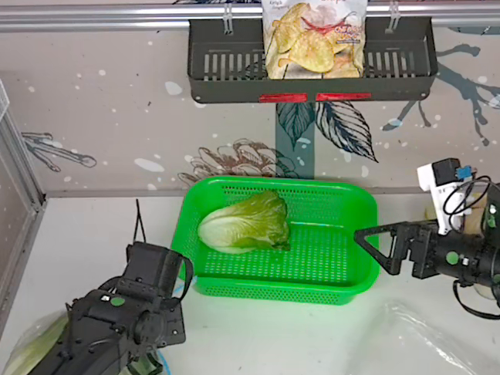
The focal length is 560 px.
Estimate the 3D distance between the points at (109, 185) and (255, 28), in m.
0.531
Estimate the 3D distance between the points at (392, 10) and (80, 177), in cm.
74.6
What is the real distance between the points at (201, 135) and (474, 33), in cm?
56.7
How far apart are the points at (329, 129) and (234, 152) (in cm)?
21.2
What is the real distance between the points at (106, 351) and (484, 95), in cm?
91.9
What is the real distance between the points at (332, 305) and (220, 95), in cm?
42.2
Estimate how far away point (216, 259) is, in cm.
112.0
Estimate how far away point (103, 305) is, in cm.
61.0
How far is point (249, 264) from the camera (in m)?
1.104
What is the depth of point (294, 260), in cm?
111.4
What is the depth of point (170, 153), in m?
1.225
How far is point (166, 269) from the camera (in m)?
0.692
